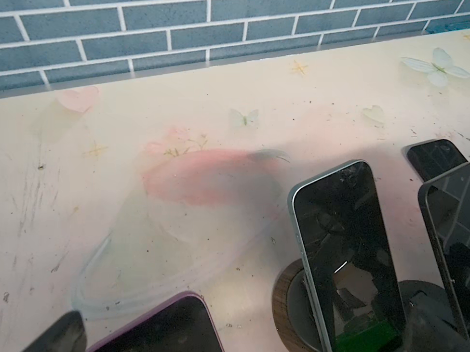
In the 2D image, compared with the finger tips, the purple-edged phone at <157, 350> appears lower.
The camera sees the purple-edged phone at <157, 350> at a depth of 17cm.
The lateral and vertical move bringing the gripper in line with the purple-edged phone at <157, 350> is 4cm left and 9cm down.
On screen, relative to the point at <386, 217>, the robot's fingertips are lower.
